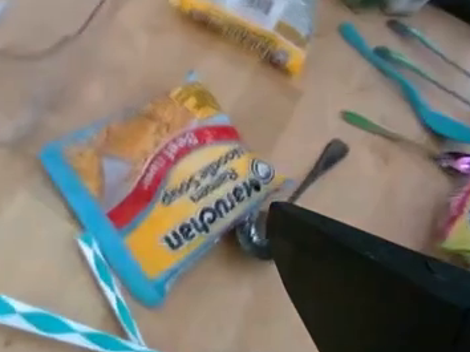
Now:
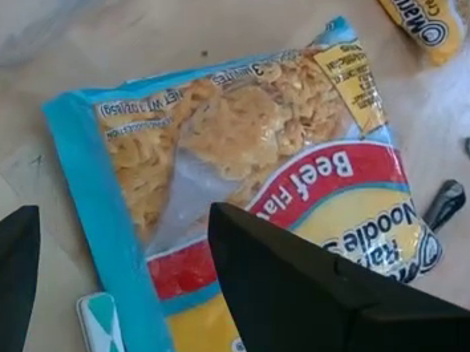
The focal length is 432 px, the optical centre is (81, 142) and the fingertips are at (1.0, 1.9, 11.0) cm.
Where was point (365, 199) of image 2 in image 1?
[208, 152]
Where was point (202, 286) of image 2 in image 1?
[134, 217]
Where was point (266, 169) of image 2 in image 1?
[148, 151]
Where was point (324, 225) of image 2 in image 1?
[186, 170]
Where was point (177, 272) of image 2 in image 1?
[121, 213]
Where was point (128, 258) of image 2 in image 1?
[95, 212]
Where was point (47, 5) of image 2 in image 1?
[29, 111]
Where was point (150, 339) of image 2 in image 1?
[116, 250]
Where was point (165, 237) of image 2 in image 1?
[109, 196]
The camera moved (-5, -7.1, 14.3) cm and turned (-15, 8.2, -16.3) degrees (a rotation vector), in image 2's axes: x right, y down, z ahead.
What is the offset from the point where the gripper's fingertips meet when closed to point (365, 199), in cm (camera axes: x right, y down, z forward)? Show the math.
Same point in image 1: (208, 152)
Lens distortion: small
With the camera's turn undone = (208, 152) rotated by (15, -8.2, 16.3) degrees = (154, 66)
Disparity in x = 154 − 365 = -211 px
Pixels from centre = 154 − 81 = 73 px
Depth = (focal length × move right − pixels from centre × move ahead) / disparity = (432 × (-5) − 73 × 14.3) / (-211) = (-2160 − 1043.9) / (-211) = -3203.9 / (-211) = 15.2 cm
Right of the camera = (x − centre x) × depth / focal length = (365 − 81) × 15.2 / 432 = 10.0 cm
Down from the camera = (y − centre y) × depth / focal length = (199 − 142) × 15.2 / 432 = 2.0 cm
Offset = (right, down, depth) − fingertips = (10.0, 2.0, 15.2) − (1.0, 1.9, 11.0) = (9.0, 0.1, 4.2) cm
Would closing now pinch that exact spot? no
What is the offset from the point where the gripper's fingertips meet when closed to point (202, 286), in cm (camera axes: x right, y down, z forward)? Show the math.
Same point in image 1: (134, 217)
Lens distortion: small
With the camera's turn undone = (134, 217) rotated by (15, -8.2, 16.3) degrees = (65, 107)
Disparity in y = 107 − 286 = -179 px
Pixels from centre = 107 − 142 = -35 px
Depth = (focal length × move down − pixels from centre × move ahead) / disparity = (432 × (-7.1) − (-35) × 14.3) / (-179) = (-3067.2 − (-500.5)) / (-179) = -2566.7 / (-179) = 14.3 cm
Right of the camera = (x − centre x) × depth / focal length = (202 − 81) × 14.3 / 432 = 4.0 cm
Down from the camera = (y − centre y) × depth / focal length = (286 − 142) × 14.3 / 432 = 4.8 cm
Offset = (right, down, depth) − fingertips = (4.0, 4.8, 14.3) − (1.0, 1.9, 11.0) = (3.0, 2.9, 3.3) cm
Would closing now pinch that exact spot? no
